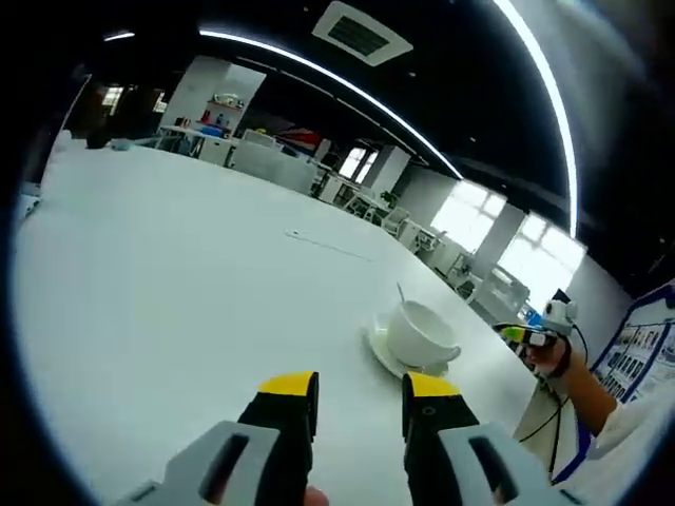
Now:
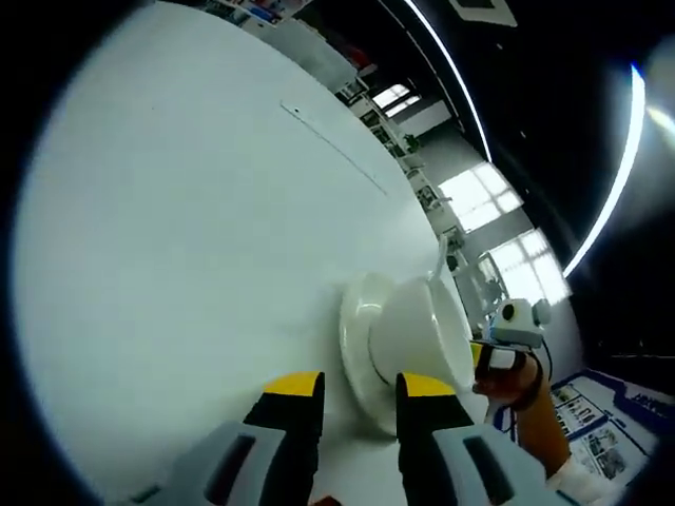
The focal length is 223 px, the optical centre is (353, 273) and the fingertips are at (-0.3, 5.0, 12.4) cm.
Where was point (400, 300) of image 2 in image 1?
[393, 320]
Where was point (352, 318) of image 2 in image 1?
[375, 338]
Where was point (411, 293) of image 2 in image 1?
[397, 313]
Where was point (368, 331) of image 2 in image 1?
[386, 341]
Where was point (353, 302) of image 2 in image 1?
[373, 330]
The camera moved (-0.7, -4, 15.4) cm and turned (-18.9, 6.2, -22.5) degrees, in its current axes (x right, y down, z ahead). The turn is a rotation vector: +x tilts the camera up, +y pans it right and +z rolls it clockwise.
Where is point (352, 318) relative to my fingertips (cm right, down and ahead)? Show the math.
Match in image 1: (375, 338)
Lens distortion: too large to triangulate
Depth ≈ 17.4 cm
Right of the camera = (x - centre x) · depth / focal length = (352 - 353) · 17.4 / 223 = -0.1 cm
Down from the camera = (y - centre y) · depth / focal length = (318 - 273) · 17.4 / 223 = 3.5 cm
Offset = (right, down, depth) - fingertips = (-0.1, 3.5, 17.4) - (-0.3, 5.0, 12.4) = (0.2, -1.5, 5.0) cm
Is that point where the fingertips would close? no
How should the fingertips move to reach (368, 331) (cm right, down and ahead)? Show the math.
Match in image 1: (386, 341)
Lens distortion: too large to triangulate
Depth ≈ 18.1 cm
Right of the camera = (x - centre x) · depth / focal length = (368 - 353) · 18.1 / 223 = 1.2 cm
Down from the camera = (y - centre y) · depth / focal length = (331 - 273) · 18.1 / 223 = 4.7 cm
Offset = (right, down, depth) - fingertips = (1.2, 4.7, 18.1) - (-0.3, 5.0, 12.4) = (1.5, -0.3, 5.7) cm
Is that point where the fingertips would close? no
